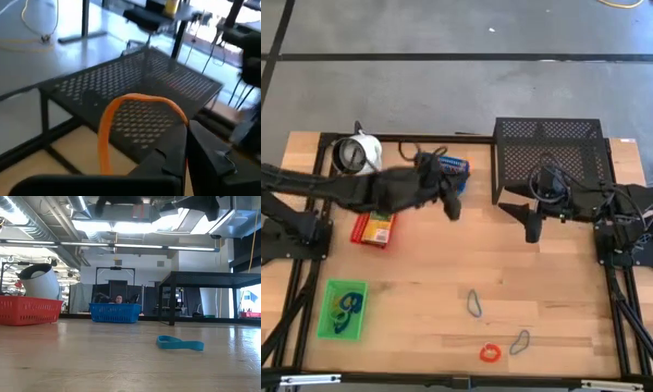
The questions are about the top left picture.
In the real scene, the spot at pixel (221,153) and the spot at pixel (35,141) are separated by 463 millimeters, point to point.
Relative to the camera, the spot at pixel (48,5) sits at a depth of 3873 millimeters.
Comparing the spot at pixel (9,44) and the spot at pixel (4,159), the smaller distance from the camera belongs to the spot at pixel (4,159).
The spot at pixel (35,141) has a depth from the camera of 471 millimeters.
